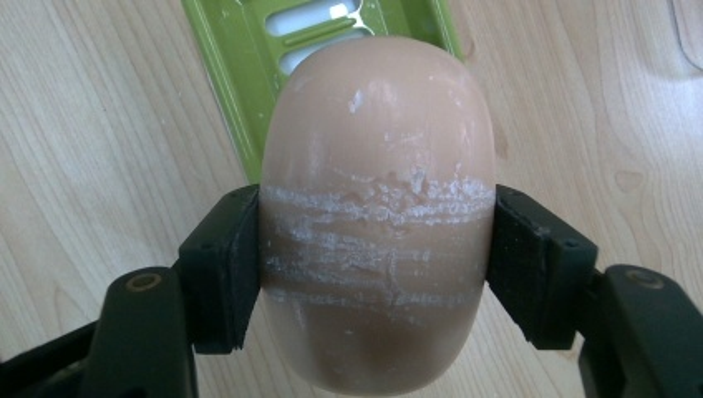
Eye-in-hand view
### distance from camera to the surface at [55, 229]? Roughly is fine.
16 cm.

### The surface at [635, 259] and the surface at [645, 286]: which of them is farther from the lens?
The surface at [635, 259].

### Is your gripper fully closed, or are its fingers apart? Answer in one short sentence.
My gripper's fingers are apart, with a bar of soap between them.

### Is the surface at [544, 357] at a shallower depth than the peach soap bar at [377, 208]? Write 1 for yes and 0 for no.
0

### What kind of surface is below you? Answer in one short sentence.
It is a light surface with a wood grain look.

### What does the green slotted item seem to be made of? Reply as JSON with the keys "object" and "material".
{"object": "green slotted item", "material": "plastic"}

